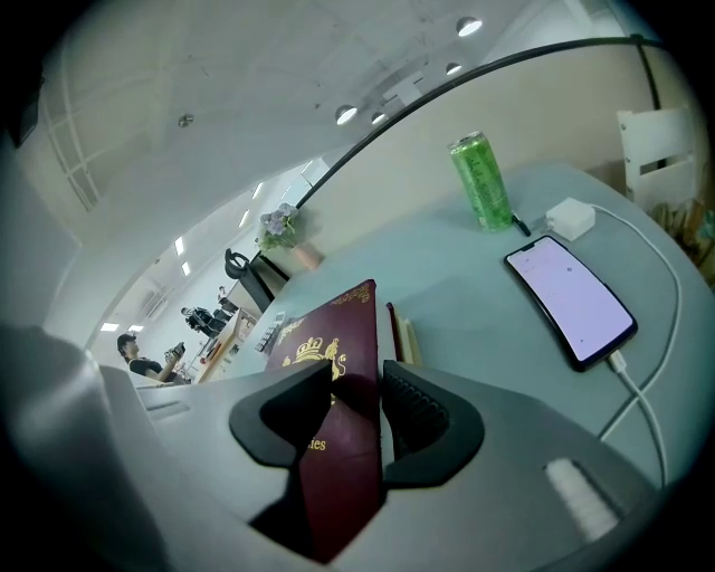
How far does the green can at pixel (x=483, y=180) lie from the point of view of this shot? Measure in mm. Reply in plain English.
Looking through the camera, the green can at pixel (x=483, y=180) is about 178 mm away.
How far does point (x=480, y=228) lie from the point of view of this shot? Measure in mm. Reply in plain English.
Looking through the camera, point (x=480, y=228) is about 252 mm away.
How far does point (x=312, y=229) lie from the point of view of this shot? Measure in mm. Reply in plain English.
Looking through the camera, point (x=312, y=229) is about 674 mm away.
